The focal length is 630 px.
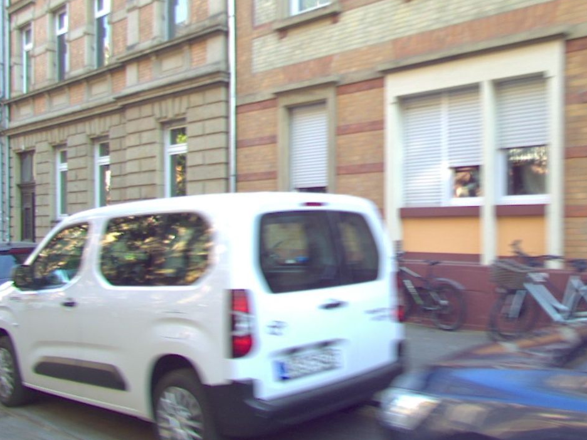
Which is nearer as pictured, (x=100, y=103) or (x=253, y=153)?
(x=253, y=153)

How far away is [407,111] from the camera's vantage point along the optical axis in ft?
31.6

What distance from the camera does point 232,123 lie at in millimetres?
12725

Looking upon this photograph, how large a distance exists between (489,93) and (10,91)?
17699 mm

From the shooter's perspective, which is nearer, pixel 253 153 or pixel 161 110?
pixel 253 153

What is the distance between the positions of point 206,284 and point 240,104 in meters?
8.97

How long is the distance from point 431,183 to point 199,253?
235 inches

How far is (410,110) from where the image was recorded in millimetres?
9590

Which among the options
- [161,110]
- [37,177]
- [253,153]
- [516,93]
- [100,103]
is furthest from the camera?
[37,177]

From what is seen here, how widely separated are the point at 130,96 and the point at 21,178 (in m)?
8.03

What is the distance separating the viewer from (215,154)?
12953 millimetres

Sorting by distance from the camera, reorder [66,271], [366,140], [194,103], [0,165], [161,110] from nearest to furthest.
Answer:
[66,271]
[366,140]
[194,103]
[161,110]
[0,165]

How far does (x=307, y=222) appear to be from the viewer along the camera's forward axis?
14.0ft

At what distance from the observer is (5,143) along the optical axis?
2154 cm

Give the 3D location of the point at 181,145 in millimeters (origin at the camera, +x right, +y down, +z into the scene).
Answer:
(-2628, -1737, 15862)

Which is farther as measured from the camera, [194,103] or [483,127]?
[194,103]

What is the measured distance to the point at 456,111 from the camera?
29.3 feet

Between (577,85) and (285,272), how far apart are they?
209 inches

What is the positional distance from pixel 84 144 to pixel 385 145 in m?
10.5

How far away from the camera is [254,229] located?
4043 mm

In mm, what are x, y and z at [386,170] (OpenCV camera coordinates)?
(1456, -751, 9696)

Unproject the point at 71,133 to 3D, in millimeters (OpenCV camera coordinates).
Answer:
(-5838, -2246, 18177)

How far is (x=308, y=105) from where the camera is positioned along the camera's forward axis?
444 inches
